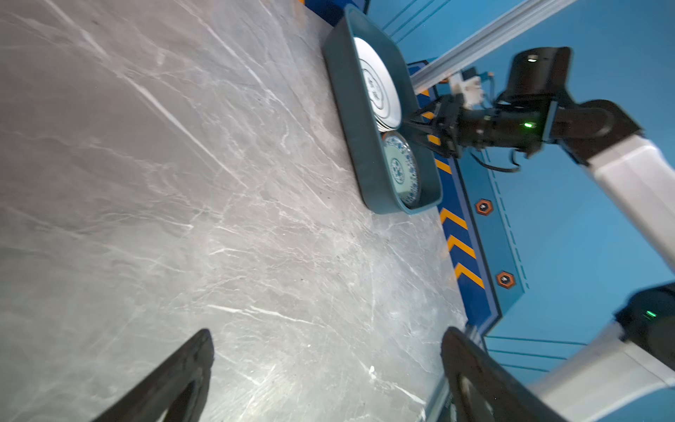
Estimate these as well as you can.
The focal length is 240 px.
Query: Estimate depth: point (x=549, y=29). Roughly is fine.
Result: Roughly 23 inches from the viewpoint.
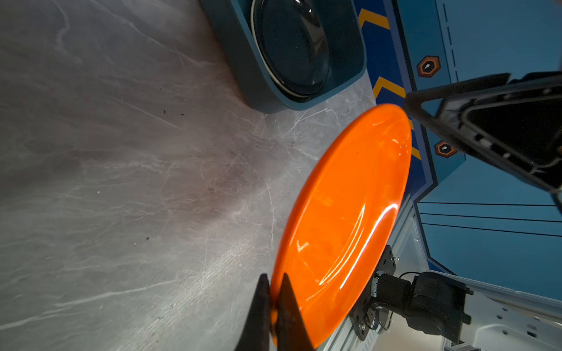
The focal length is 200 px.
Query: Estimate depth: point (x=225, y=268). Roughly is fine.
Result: Roughly 9 inches from the viewpoint.
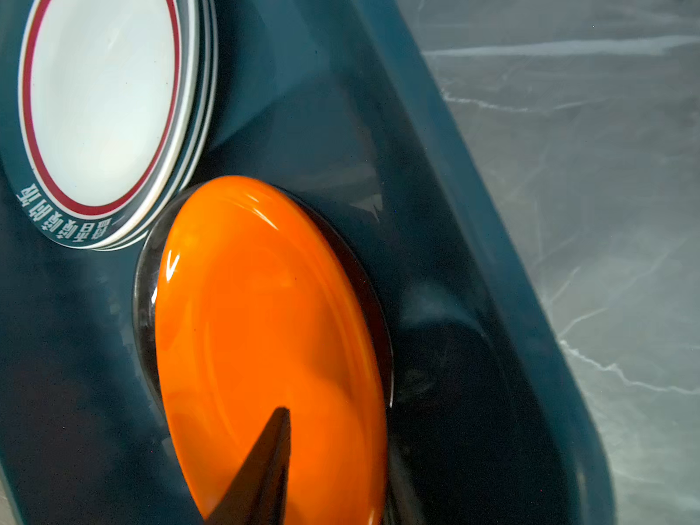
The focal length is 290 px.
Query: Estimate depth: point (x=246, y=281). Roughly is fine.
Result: Roughly 5 inches from the viewpoint.
